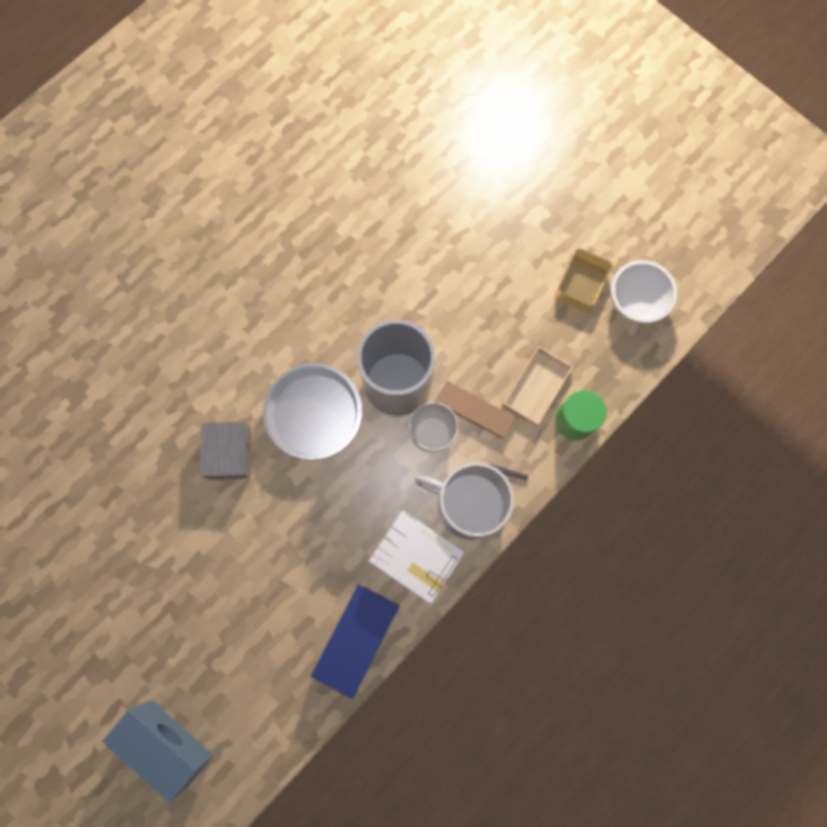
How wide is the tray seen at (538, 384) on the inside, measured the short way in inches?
2.0

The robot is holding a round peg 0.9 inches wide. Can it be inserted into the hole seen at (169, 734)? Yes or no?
Yes.

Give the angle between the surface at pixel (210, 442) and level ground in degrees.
0

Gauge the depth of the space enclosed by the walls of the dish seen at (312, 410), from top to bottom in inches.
1.1

